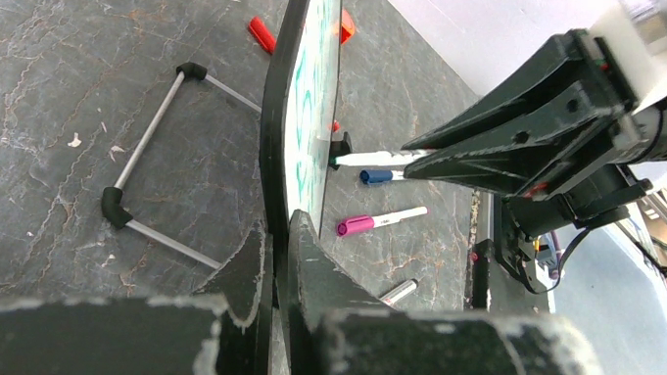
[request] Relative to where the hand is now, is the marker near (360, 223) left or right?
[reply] right
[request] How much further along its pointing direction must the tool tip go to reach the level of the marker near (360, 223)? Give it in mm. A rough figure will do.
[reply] 118
